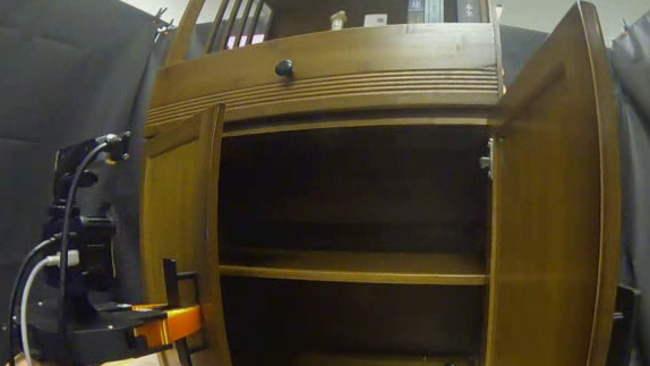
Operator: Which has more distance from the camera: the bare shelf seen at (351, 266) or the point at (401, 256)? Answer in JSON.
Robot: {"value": "point at (401, 256)"}
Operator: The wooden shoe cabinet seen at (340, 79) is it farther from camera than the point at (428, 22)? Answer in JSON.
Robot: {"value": false}
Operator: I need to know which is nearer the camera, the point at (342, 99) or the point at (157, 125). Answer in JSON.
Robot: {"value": "point at (342, 99)"}
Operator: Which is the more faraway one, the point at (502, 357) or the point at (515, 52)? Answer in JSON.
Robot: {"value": "point at (515, 52)"}
